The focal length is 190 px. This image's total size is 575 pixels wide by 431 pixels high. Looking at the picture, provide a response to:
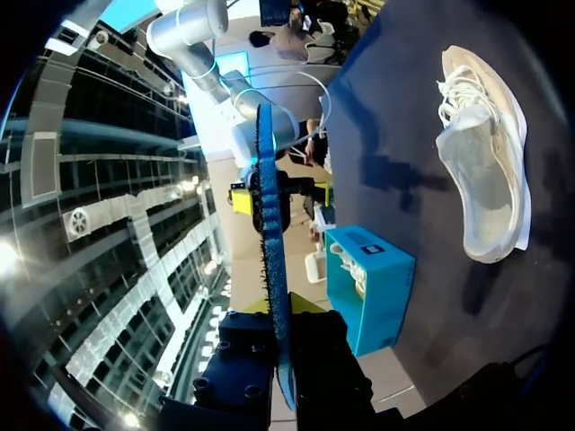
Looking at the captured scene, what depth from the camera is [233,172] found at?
2271mm

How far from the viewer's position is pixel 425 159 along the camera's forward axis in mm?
292

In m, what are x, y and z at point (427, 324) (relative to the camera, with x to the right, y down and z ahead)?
(0.325, 0.240, 0.296)

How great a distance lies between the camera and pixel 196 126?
1.626 meters

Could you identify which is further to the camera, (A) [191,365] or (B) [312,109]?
(A) [191,365]

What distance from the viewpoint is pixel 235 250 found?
108.22 inches

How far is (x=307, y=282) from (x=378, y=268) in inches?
92.74

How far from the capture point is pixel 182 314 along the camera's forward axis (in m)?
4.726

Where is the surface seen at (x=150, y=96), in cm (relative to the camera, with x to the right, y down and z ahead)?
(-421.4, -386.5, 384.1)

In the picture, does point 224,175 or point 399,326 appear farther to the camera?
point 224,175

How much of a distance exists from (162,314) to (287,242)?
4.310 meters

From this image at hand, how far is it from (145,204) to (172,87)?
14.434 feet

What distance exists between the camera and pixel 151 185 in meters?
4.519

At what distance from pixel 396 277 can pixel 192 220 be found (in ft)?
23.023

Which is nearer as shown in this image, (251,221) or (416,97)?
(416,97)

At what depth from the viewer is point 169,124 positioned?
4.923 meters

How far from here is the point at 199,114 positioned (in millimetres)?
1545
